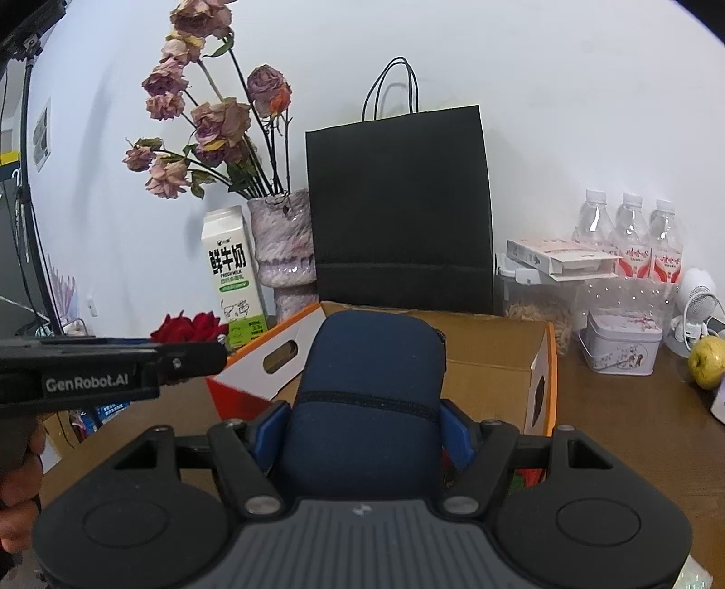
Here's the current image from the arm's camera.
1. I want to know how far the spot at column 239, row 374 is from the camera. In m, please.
That's 0.36 m.
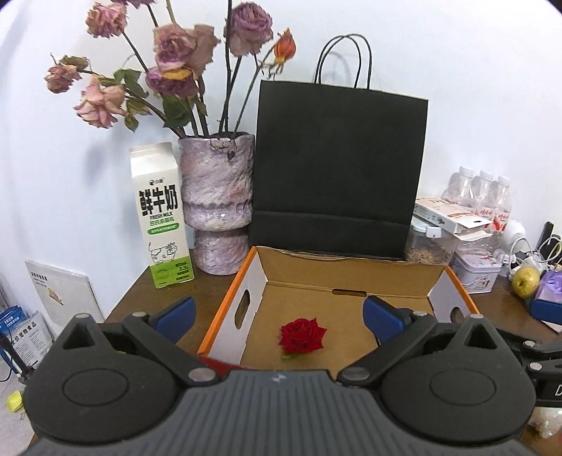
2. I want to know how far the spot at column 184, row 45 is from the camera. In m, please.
That's 0.21 m.
